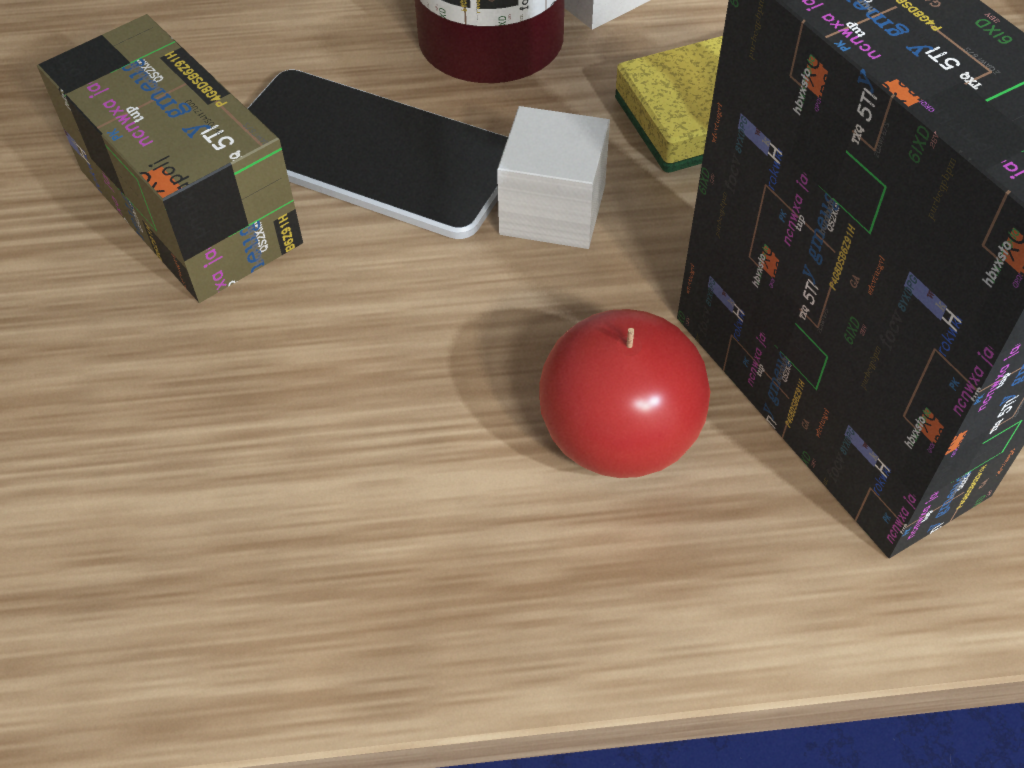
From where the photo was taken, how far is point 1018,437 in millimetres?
465

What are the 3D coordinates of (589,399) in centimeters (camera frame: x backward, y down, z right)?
(-47.4, 0.6, 3.2)

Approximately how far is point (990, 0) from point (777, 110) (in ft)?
1.237

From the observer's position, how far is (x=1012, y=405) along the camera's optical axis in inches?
16.85

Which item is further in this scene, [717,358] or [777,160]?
[717,358]

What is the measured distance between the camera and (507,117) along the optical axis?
660 mm

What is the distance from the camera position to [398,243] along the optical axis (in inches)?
23.81

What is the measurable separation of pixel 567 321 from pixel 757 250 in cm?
12.1

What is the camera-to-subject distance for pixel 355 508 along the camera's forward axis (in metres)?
0.513

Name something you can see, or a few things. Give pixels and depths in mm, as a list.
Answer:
- phone (383,153): 632 mm
- cube (552,176): 565 mm

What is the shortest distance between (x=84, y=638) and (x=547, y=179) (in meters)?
0.294

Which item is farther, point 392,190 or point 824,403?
point 392,190

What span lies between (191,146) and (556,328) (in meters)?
0.193

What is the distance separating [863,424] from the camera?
46.6cm

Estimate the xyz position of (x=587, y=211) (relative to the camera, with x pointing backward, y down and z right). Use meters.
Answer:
(-0.578, -0.086, 0.037)

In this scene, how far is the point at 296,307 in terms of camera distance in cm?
58.0

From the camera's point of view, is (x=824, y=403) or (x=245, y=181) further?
(x=245, y=181)

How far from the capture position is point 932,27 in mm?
389
